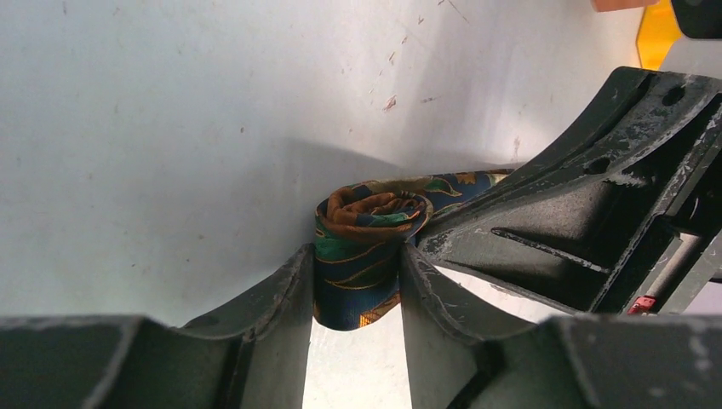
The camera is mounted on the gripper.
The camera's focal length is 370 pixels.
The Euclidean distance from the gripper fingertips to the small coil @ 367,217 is 0.9 inches.
